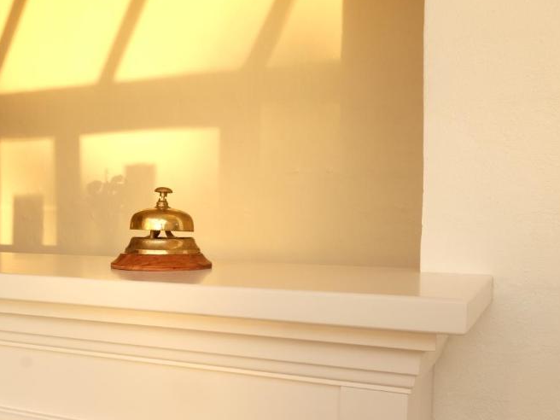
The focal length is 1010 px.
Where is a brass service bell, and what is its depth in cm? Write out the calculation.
Pixel: (161, 241)
Edge pixels: (113, 260), (193, 230)
Apparent size = sqrt((193 - 113)^2 + (260 - 230)^2) = 85 px
Actual size: about 8.7 cm
Distance = focal length * actual size / apparent size = 1010 * 8.7 / 85 = 103.4 cm
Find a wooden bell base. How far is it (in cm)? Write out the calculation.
Pixel: (161, 262)
Edge pixels: (113, 262), (211, 262)
Apparent size = 211 - 113 = 98 px
Actual size: about 9.9 cm
Distance = focal length * actual size / apparent size = 1010 * 9.9 / 98 = 102.0 cm
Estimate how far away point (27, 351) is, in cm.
101.7
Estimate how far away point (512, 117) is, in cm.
93.5
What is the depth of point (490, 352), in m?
0.949
